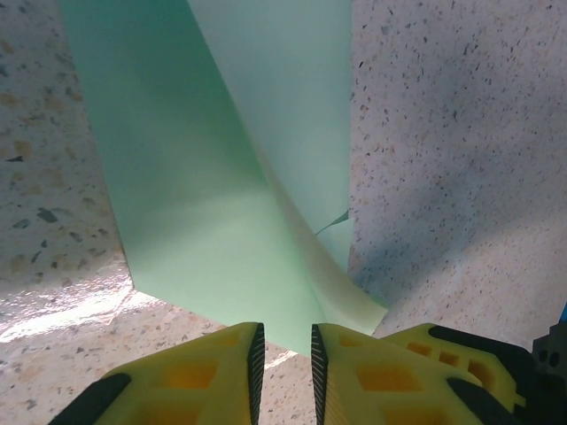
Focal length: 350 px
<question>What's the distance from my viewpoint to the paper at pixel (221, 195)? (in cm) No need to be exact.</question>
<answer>Somewhere near 12cm.</answer>
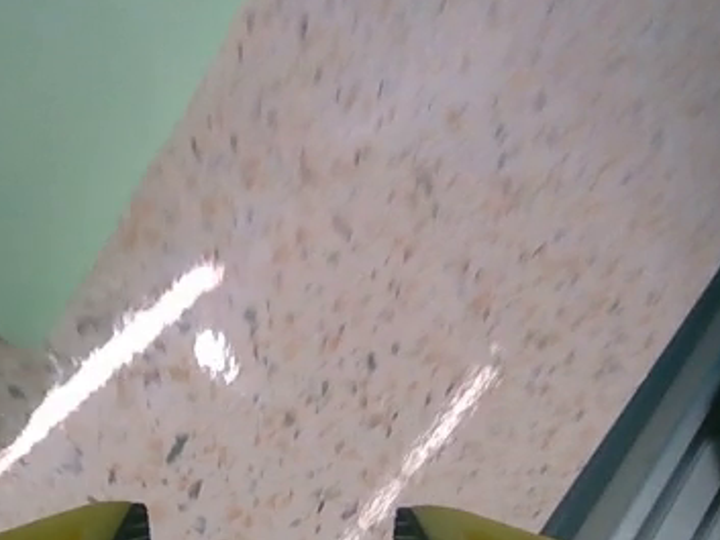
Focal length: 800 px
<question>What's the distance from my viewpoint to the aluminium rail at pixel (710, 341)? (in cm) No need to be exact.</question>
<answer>Somewhere near 28cm.</answer>
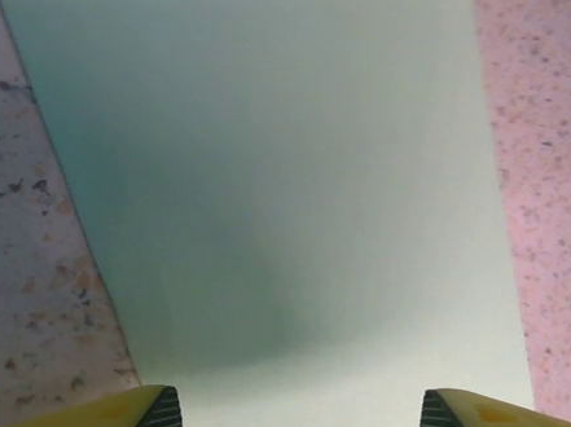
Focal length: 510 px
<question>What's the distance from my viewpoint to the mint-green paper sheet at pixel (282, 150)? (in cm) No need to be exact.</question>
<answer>Somewhere near 11cm.</answer>
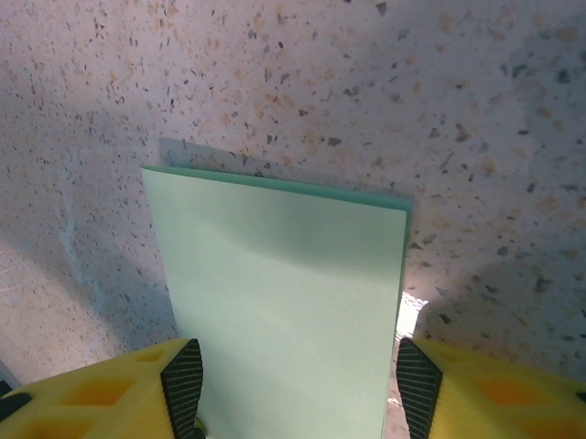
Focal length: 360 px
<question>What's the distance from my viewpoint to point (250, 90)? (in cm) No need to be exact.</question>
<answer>Somewhere near 10cm.</answer>
